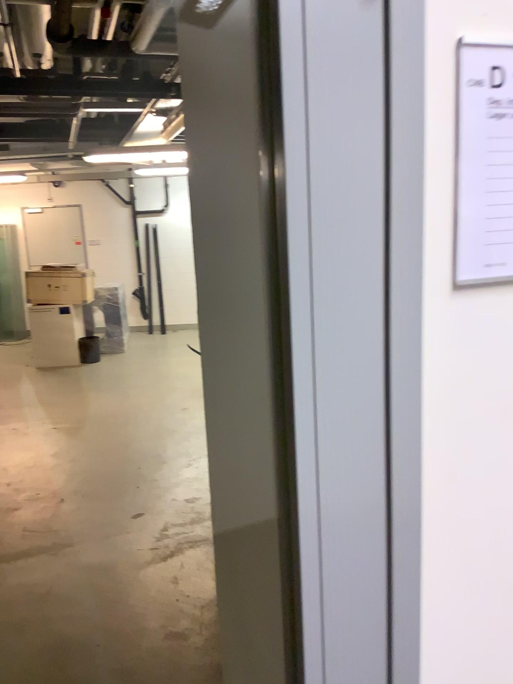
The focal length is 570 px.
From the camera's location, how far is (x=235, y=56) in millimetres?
856

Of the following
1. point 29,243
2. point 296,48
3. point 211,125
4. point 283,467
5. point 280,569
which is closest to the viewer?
point 296,48

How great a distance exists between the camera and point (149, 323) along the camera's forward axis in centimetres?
266

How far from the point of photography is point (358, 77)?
18.5 inches

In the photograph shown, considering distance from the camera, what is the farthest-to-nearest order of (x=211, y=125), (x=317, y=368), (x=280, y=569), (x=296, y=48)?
(x=211, y=125)
(x=280, y=569)
(x=317, y=368)
(x=296, y=48)

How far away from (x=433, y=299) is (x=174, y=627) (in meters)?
2.65

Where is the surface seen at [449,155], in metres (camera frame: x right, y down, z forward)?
(0.18, -0.17, 0.52)

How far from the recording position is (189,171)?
1.22 metres

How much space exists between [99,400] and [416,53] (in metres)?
2.34

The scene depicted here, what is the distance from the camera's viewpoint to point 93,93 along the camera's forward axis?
241cm

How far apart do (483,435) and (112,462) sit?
2.35 m

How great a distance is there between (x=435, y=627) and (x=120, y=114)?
2.37 meters

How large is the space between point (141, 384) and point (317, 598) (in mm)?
2218

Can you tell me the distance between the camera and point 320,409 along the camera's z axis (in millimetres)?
514

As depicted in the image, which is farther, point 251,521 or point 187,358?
point 187,358

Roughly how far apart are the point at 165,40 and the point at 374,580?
102 inches

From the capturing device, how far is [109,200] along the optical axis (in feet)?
8.25

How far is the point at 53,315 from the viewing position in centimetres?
90

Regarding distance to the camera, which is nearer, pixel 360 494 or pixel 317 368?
pixel 317 368

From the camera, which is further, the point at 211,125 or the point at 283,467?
the point at 211,125

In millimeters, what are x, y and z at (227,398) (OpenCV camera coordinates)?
(-57, 128, 1146)

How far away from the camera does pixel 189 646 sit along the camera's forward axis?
260 cm

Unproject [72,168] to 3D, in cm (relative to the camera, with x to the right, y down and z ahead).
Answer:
(-79, -71, 244)
